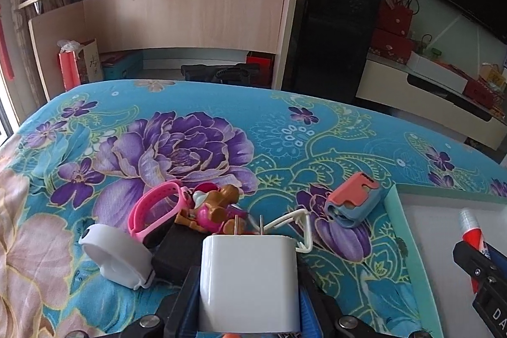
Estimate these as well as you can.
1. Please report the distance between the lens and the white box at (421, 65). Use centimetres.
102.3
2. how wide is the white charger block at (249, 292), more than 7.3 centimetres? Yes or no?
no
